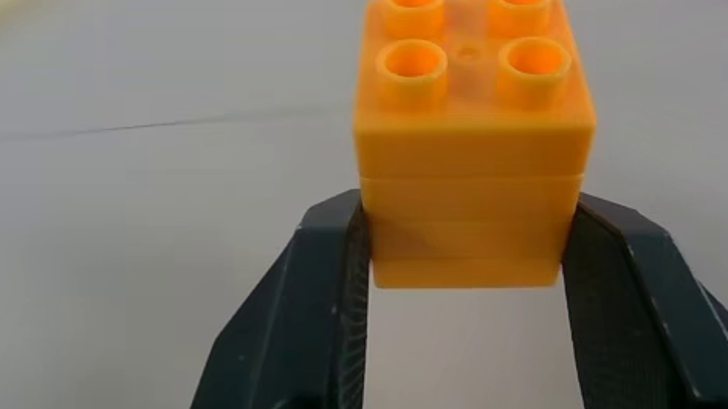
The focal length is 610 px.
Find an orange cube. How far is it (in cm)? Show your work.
Location: (474, 130)
Edge pixels: (355, 132), (595, 132)
Apparent size = 595 - 355 = 240 px
Real size ≈ 3.1 cm
Depth = focal length · real size / apparent size = 610 · 3.1 / 240 = 7.9 cm
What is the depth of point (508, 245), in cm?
9.3
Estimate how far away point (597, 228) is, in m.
0.084
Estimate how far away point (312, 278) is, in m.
0.070
